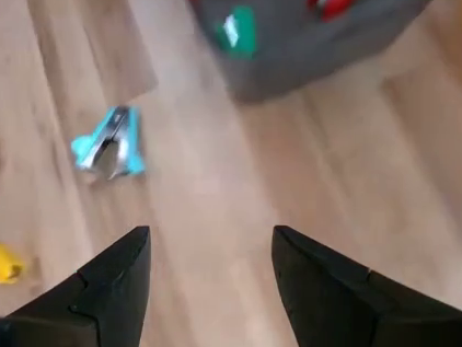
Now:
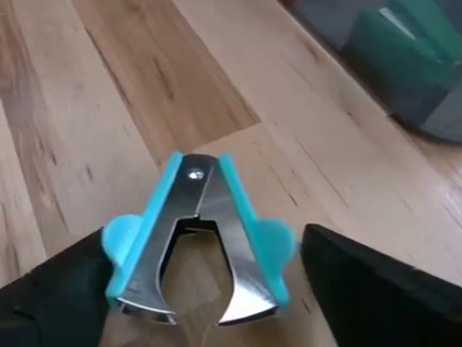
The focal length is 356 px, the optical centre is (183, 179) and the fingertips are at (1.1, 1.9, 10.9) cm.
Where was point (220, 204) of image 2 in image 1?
[123, 132]
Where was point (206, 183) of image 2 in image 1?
[119, 122]
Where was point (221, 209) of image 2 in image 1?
[120, 135]
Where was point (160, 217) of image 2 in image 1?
[98, 137]
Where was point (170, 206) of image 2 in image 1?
[103, 132]
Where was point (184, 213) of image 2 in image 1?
[107, 136]
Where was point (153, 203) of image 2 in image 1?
[97, 131]
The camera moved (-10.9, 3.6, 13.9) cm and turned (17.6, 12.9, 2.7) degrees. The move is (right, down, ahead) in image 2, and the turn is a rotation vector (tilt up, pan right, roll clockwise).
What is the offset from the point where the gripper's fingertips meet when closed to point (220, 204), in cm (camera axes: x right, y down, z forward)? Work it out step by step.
Match in image 1: (123, 132)
Lens distortion: small
Corrected for the turn = (123, 132) rotated by (-17.6, -12.9, -2.7) degrees = (35, 248)
Disparity in x = 35 - 220 = -185 px
Pixels from centre = 35 - 183 = -148 px
Depth = (focal length * move right - pixels from centre * move ahead) / disparity = (356 * (-10.9) - (-148) * 13.9) / (-185) = (-3880.4 - (-2057.2)) / (-185) = -1823.2 / (-185) = 9.9 cm
Right of the camera = (x - centre x) * depth / focal length = (220 - 183) * 9.9 / 356 = 1.0 cm
Down from the camera = (y - centre y) * depth / focal length = (204 - 179) * 9.9 / 356 = 0.7 cm
Offset = (right, down, depth) - fingertips = (1.0, 0.7, 9.9) - (1.1, 1.9, 10.9) = (-0.1, -1.2, -1.0) cm
Between the fingers? maybe
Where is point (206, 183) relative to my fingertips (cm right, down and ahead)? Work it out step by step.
Match in image 1: (119, 122)
Lens distortion: small
Corrected for the turn = (119, 122) rotated by (-17.6, -12.9, -2.7) degrees = (30, 238)
Disparity in x = 30 - 206 = -176 px
Pixels from centre = 30 - 183 = -153 px
Depth = (focal length * move right - pixels from centre * move ahead) / disparity = (356 * (-10.9) - (-153) * 13.9) / (-176) = (-3880.4 - (-2126.7)) / (-176) = -1753.7 / (-176) = 10.0 cm
Right of the camera = (x - centre x) * depth / focal length = (206 - 183) * 10.0 / 356 = 0.6 cm
Down from the camera = (y - centre y) * depth / focal length = (183 - 179) * 10.0 / 356 = 0.1 cm
Offset = (right, down, depth) - fingertips = (0.6, 0.1, 10.0) - (1.1, 1.9, 10.9) = (-0.5, -1.8, -0.9) cm
Between the fingers? no
